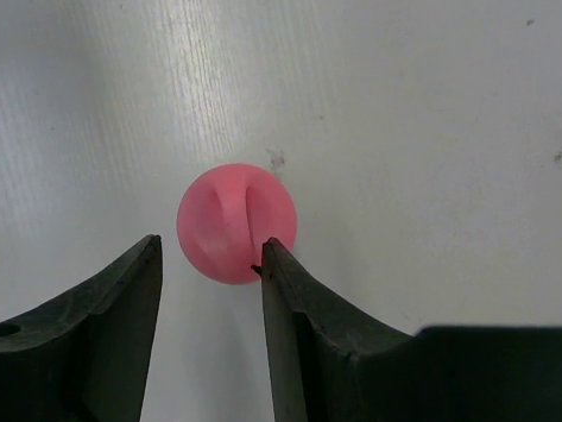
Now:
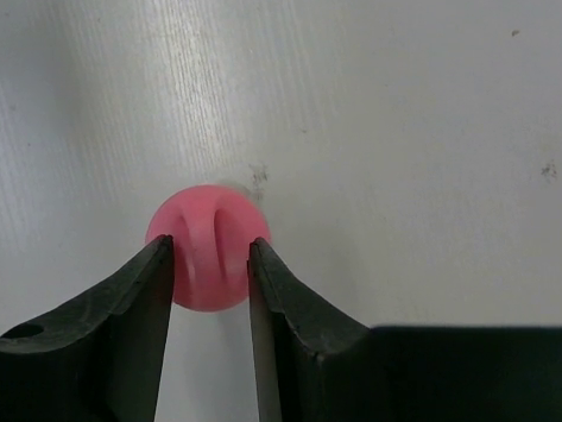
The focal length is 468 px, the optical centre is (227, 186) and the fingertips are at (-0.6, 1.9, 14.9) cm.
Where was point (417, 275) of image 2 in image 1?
[430, 260]
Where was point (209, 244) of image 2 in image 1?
[242, 219]
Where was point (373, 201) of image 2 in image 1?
[388, 186]
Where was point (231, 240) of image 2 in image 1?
[259, 217]
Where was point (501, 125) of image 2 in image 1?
[514, 114]
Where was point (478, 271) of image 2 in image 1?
[489, 258]
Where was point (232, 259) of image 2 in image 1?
[259, 237]
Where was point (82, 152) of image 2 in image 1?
[104, 137]
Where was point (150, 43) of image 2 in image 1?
[171, 30]
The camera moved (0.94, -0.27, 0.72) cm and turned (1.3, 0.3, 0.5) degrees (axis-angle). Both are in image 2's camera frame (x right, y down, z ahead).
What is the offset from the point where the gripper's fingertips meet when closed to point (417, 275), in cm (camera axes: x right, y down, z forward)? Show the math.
Same point in image 1: (430, 260)
Lens distortion: small, but the parallax is too slight for a reliable depth
Depth by eye ≈ 26.9 cm
Right of the camera = (x − centre x) × depth / focal length = (417 − 227) × 26.9 / 468 = 10.9 cm
Down from the camera = (y − centre y) × depth / focal length = (275 − 186) × 26.9 / 468 = 5.1 cm
Offset = (right, down, depth) − fingertips = (10.9, 5.1, 26.9) − (-0.6, 1.9, 14.9) = (11.5, 3.2, 12.0) cm
Between the fingers? no
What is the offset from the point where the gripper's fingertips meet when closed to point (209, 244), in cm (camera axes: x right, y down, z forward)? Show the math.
Same point in image 1: (242, 219)
Lens distortion: small
With the camera's turn undone = (242, 219) rotated by (-1.3, -0.3, -0.5) degrees = (240, 230)
Parallax in x = 240 − 209 = 31 px
Pixels from centre = 240 − 227 = 13 px
Depth = (focal length × move right − pixels from centre × move ahead) / parallax = (468 × 0.94 − 13 × 0.72) / 31 = (439.92 − 9.36) / 31 = 430.56 / 31 = 13.9 cm
Right of the camera = (x − centre x) × depth / focal length = (209 − 227) × 13.9 / 468 = -0.5 cm
Down from the camera = (y − centre y) × depth / focal length = (244 − 186) × 13.9 / 468 = 1.7 cm
Offset = (right, down, depth) − fingertips = (-0.5, 1.7, 13.9) − (-0.6, 1.9, 14.9) = (0.1, -0.2, -1.0) cm
Between the fingers? yes
